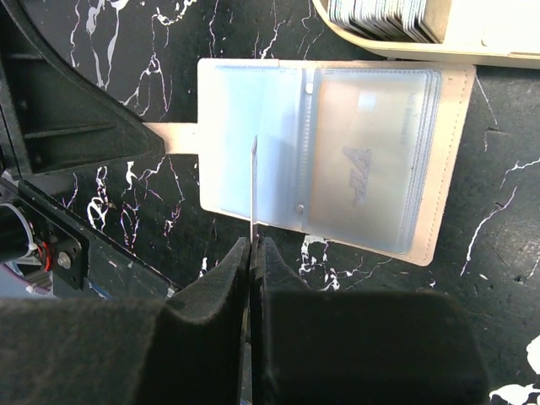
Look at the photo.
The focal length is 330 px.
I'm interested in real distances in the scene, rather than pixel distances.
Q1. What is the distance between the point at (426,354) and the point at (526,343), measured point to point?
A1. about 19.7 cm

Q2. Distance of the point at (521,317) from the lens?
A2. about 17.2 cm

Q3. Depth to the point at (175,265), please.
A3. about 28.7 cm

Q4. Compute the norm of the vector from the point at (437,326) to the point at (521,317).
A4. about 18.7 cm

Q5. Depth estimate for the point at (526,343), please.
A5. about 17.4 cm

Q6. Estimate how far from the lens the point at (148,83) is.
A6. about 24.8 cm

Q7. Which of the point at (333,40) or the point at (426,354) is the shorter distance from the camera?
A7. the point at (426,354)

